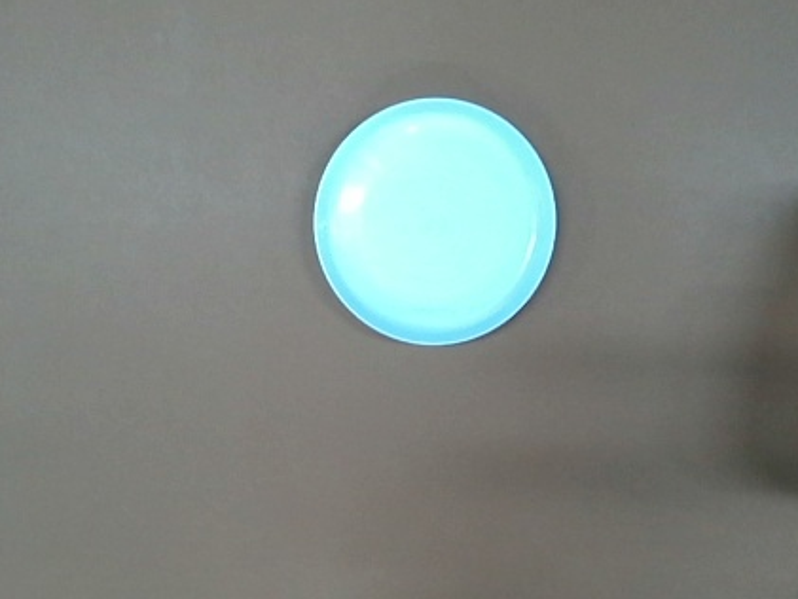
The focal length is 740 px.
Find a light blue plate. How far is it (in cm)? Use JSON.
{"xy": [436, 207], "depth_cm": 57.5}
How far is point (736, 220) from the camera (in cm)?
58.0
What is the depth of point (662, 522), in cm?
62.8
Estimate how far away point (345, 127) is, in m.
0.569
